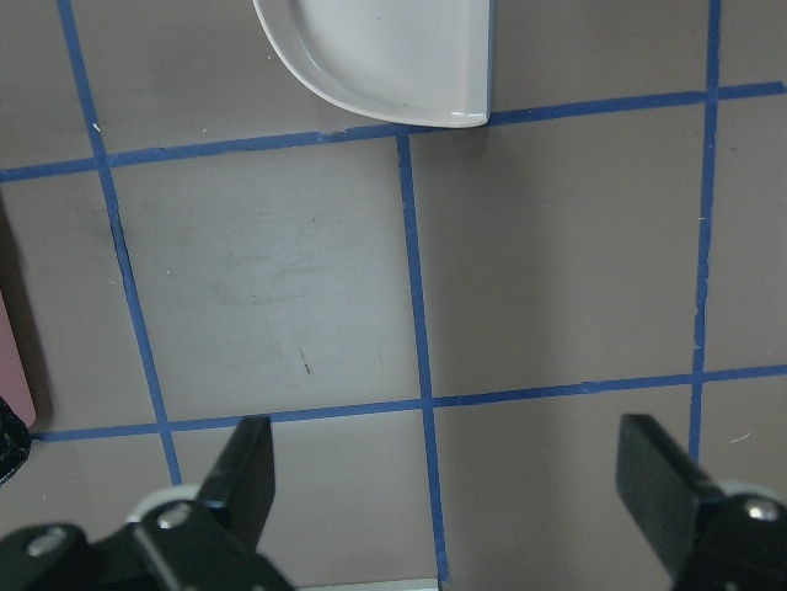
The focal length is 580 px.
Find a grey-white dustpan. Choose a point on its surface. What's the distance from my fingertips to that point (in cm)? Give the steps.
Where the fingertips would meet: at (444, 432), depth: about 15.9 cm
Grey-white dustpan: at (381, 56), depth: about 42.7 cm
Forward = object depth - fingertip depth = 42.7 - 15.9 = 26.8 cm
Right of the fingertips: about -2.8 cm
Down from the fingertips: about -21.4 cm
Distance = sqrt(forward^2 + right^2 + down^2) = sqrt(26.8^2 + (-2.8)^2 + (-21.4)^2) = 34.4 cm
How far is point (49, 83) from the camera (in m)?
0.43
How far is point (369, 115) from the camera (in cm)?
40.7
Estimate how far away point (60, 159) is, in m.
0.45
